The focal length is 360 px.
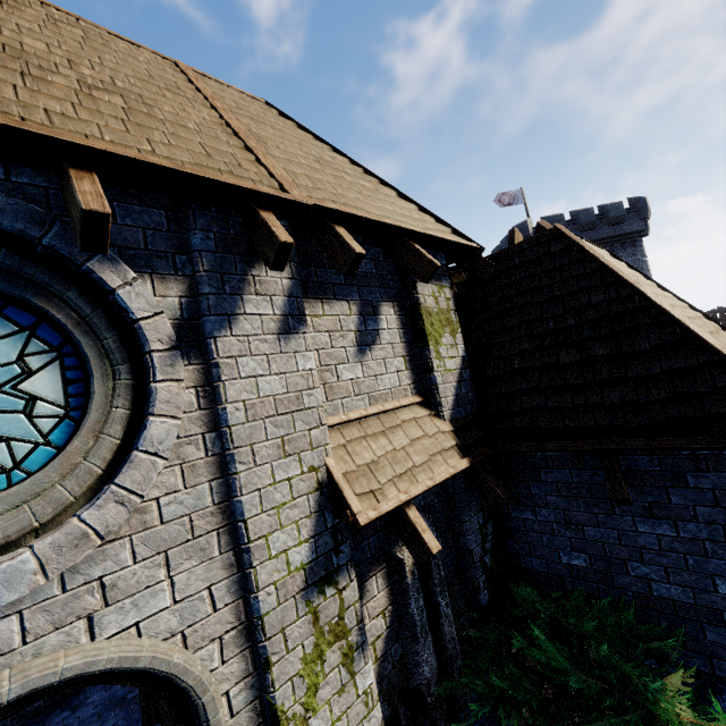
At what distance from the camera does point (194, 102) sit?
419cm

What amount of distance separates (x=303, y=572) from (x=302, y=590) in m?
0.14

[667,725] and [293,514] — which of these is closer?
[293,514]

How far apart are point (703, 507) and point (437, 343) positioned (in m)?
3.45

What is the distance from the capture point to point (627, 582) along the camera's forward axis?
451 centimetres

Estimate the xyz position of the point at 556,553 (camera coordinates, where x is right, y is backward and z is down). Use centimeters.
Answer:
(271, -509, 267)

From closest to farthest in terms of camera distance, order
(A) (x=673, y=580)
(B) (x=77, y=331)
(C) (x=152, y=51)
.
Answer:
(B) (x=77, y=331)
(A) (x=673, y=580)
(C) (x=152, y=51)

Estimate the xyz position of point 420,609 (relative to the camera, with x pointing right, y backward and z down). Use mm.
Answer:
(639, -4051, 2753)

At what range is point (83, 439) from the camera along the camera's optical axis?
97.7 inches

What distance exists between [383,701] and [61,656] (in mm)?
3053

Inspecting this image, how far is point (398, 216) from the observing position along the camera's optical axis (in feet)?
16.0

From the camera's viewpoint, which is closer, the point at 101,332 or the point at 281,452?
the point at 101,332

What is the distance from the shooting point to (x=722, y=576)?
3.89 meters

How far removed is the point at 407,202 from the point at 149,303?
4357mm

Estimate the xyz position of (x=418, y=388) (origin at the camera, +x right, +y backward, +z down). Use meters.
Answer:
(0.76, -4.99, 0.35)

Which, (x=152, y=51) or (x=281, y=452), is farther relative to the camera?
(x=152, y=51)

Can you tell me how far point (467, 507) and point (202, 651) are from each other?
3.44 metres

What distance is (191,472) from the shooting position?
2777mm

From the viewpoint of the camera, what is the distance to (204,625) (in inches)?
104

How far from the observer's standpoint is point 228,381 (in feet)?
9.83

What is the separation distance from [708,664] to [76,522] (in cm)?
634

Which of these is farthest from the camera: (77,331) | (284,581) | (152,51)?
(152,51)

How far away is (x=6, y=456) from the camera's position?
7.55 feet
